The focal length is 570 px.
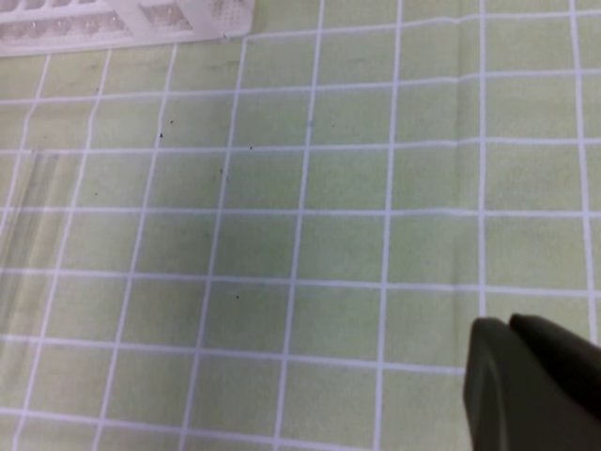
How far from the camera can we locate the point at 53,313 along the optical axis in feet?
1.096

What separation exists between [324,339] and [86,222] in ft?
0.541

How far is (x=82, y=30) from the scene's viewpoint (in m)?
0.390

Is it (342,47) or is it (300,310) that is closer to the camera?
(300,310)

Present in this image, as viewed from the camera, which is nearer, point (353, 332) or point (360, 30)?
point (353, 332)

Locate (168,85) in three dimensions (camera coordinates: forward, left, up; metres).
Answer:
(0.369, 0.079, 0.100)

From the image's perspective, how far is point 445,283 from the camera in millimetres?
286

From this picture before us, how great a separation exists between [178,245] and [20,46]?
0.660 ft

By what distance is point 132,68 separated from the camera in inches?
14.99

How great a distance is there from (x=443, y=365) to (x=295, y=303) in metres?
0.081

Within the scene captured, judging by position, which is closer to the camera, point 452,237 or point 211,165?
point 452,237

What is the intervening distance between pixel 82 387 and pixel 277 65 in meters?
0.219

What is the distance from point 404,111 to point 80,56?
0.227 metres

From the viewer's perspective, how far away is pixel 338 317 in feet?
0.965

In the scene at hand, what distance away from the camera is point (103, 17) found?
376mm

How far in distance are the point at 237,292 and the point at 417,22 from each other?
0.190 meters

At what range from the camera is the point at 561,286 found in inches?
10.76

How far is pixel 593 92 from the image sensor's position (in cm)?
29.9

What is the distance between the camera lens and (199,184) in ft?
1.117

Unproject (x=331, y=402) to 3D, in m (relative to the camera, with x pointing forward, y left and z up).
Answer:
(0.282, -0.020, -0.079)

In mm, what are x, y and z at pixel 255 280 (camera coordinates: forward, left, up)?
(312, 19, -21)
